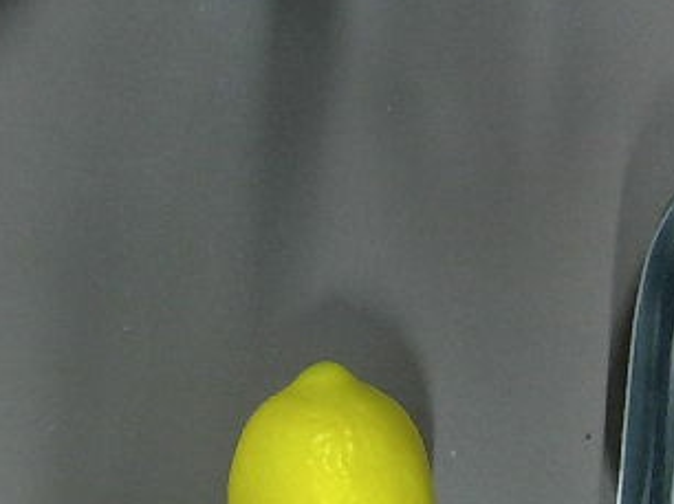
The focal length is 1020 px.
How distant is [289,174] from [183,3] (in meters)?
0.070

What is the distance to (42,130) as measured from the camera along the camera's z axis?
358mm

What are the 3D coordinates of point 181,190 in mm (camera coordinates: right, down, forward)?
(-54, -21, 355)

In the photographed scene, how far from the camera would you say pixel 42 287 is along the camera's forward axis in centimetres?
35.6

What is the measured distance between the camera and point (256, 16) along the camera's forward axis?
357 millimetres

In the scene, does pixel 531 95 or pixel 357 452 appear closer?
pixel 357 452

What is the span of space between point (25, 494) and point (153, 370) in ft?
0.209

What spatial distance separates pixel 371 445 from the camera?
0.297 meters

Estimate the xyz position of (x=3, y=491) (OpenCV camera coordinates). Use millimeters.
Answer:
(-118, 85, 353)

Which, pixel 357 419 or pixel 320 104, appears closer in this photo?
pixel 357 419

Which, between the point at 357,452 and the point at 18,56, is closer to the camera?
the point at 357,452

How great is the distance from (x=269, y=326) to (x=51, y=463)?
91 mm

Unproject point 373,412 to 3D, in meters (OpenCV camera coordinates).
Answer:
(0.011, 0.048, 0.304)

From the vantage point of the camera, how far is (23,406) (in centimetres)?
35.4

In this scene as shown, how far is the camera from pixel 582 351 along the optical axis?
0.346 m

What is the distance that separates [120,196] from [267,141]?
5.5 centimetres

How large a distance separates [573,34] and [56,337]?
0.206m

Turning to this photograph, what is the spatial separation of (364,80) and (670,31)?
0.103 m

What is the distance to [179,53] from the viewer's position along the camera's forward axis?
357mm

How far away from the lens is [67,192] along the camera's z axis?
0.357 meters

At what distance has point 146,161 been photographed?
0.356 metres
